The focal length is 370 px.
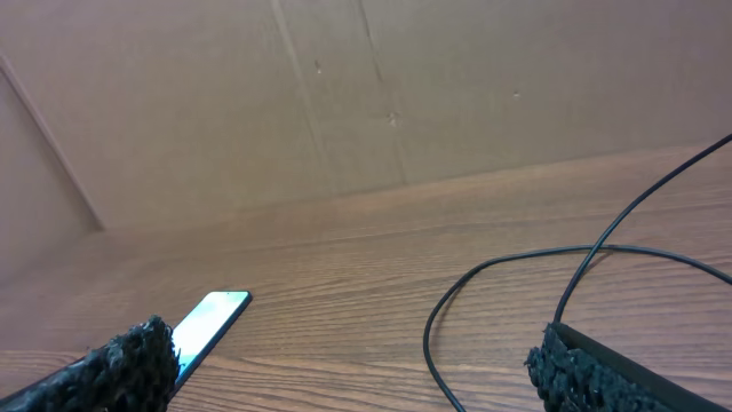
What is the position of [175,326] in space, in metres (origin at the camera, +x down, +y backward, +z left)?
(0.154, -0.466, 0.237)

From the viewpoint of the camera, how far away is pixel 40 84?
80.9 cm

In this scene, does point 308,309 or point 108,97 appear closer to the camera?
point 308,309

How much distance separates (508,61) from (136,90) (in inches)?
27.38

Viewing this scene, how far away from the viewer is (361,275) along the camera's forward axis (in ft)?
1.466

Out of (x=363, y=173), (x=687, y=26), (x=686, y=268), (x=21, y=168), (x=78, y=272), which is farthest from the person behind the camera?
(x=21, y=168)

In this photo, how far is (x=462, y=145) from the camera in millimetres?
593

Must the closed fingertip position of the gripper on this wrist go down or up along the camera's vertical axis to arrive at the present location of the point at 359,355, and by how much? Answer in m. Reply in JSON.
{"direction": "down", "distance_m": 0.103}

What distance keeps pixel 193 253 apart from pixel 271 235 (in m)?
0.156

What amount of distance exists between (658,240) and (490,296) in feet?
0.561

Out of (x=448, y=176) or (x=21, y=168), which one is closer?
(x=448, y=176)

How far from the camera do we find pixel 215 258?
61.4 centimetres

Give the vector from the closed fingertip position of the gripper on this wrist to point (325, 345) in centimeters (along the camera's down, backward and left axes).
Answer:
(10.3, -26.8, 3.6)

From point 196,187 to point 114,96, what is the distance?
24.4cm

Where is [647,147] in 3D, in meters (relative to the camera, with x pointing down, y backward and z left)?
(-0.080, -0.514, -0.399)

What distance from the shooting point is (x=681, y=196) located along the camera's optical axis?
40.1 cm

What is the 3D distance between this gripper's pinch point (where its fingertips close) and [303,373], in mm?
276

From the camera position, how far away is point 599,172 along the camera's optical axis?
495mm

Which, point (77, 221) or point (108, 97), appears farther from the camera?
point (77, 221)

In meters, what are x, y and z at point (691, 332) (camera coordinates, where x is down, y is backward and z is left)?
(0.092, -0.264, -0.236)

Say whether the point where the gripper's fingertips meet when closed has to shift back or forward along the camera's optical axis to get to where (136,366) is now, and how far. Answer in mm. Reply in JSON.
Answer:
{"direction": "back", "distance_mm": 18}

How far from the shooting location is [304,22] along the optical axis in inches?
22.89

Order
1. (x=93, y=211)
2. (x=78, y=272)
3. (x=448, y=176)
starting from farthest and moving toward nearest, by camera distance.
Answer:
1. (x=93, y=211)
2. (x=78, y=272)
3. (x=448, y=176)

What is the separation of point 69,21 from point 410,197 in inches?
29.15

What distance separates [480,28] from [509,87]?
9.3 centimetres

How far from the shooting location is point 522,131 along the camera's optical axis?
55.6cm

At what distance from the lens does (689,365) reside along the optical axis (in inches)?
9.65
